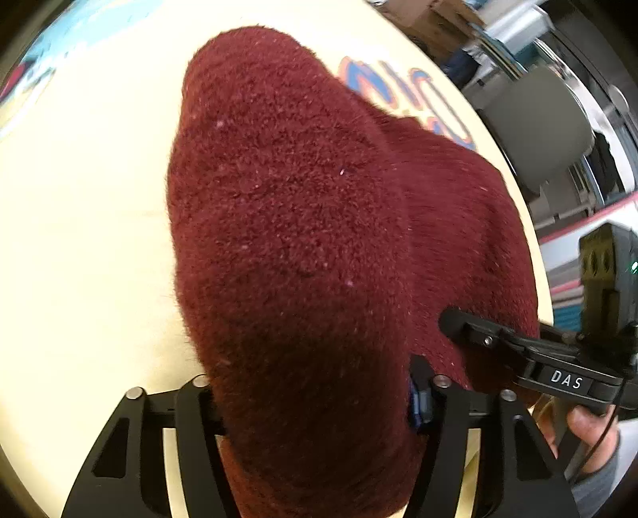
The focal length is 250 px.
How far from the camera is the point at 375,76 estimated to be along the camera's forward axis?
0.232 metres

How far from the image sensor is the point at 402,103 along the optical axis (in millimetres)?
234

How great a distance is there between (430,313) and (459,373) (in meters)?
0.049

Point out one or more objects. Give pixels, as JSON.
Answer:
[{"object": "grey chair", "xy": [538, 120]}, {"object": "fuzzy dark red garment", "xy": [302, 239]}]

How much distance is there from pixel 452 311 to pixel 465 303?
0.018 m

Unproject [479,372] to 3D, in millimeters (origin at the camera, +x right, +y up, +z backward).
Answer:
(108, -70, -130)

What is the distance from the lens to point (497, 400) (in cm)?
6.1

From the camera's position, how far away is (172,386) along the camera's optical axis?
98mm

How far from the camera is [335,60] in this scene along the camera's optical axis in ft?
0.693

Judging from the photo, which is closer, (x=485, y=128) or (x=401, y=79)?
(x=401, y=79)

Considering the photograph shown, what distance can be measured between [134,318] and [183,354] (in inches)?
1.29

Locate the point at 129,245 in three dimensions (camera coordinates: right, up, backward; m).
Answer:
(-0.105, 0.013, -0.104)

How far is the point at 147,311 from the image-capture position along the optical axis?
10.2cm

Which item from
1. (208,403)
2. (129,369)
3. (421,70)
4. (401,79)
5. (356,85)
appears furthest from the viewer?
(421,70)

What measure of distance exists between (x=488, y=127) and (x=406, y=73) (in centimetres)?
76.8

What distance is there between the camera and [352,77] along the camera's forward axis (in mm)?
209

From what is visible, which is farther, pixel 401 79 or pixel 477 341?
pixel 401 79

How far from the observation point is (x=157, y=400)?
65 mm
